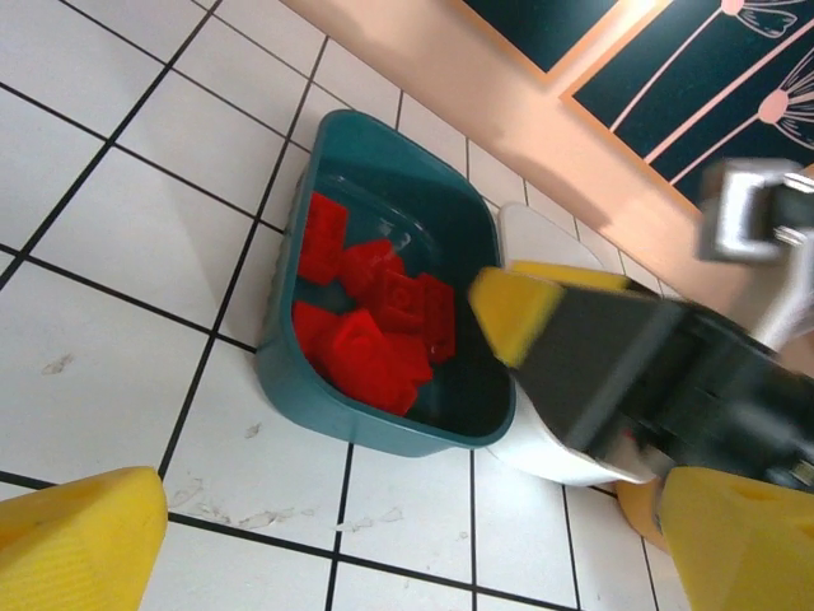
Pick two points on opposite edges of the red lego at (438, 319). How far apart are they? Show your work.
Actual size ≈ 6.6 cm
Edge pixels: (435, 279), (442, 361)
Size in pixels = √((442 - 435)² + (361 - 279)²) = 82 px
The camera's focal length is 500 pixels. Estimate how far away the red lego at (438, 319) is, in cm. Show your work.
Distance from the camera = focal length × actual size / size in pixels = 500 × 6.6 / 82 = 40.2 cm
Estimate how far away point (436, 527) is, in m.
0.317
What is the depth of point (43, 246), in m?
0.257
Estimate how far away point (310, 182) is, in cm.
30.5
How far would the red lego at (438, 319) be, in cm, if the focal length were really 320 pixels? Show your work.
Distance from the camera = focal length × actual size / size in pixels = 320 × 6.6 / 82 = 25.8 cm
